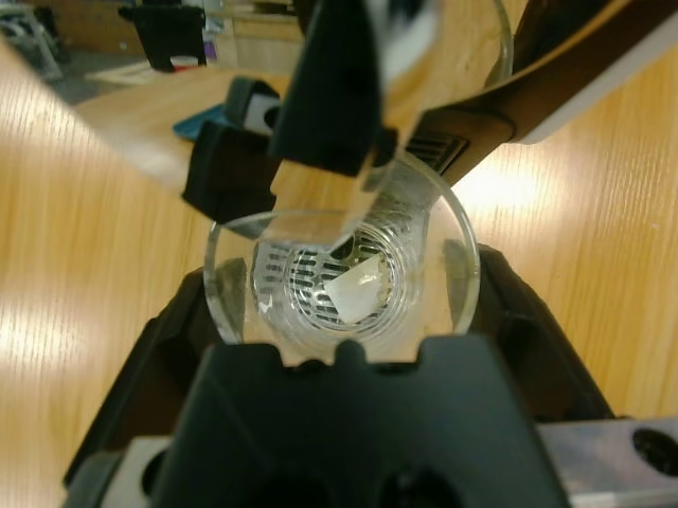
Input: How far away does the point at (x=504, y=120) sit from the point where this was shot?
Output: Around 6.6 cm.
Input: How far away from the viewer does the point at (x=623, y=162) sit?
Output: Around 18.5 cm.
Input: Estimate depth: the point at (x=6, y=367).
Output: Around 19.9 cm.
